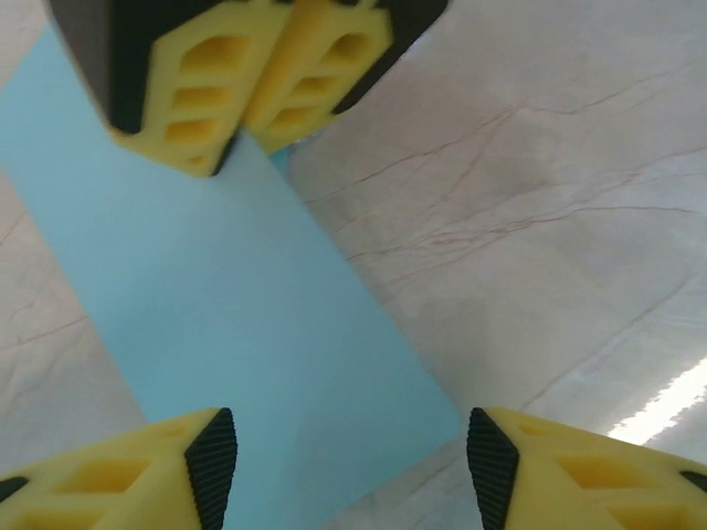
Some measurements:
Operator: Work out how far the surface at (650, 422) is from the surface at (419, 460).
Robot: That's roughly 6.3 cm.
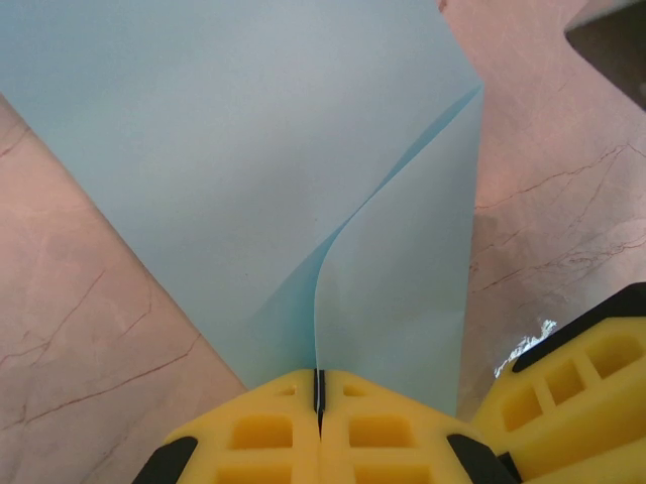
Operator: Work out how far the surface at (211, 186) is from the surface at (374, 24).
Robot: That's roughly 6.0 cm.
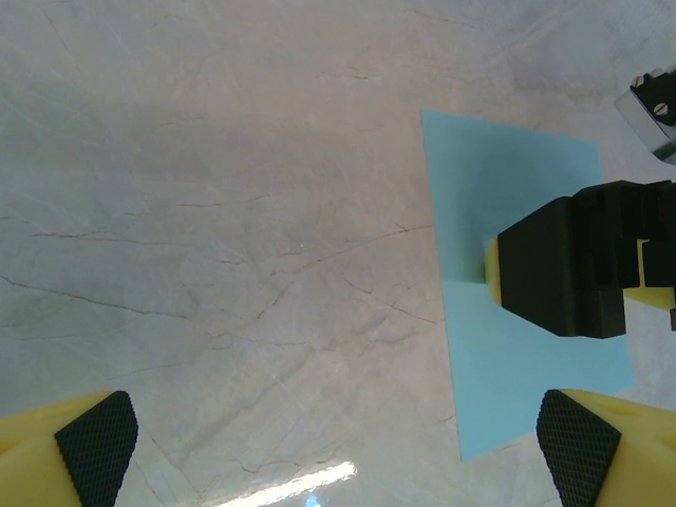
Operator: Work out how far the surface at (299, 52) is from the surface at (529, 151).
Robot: That's roughly 17.4 cm.
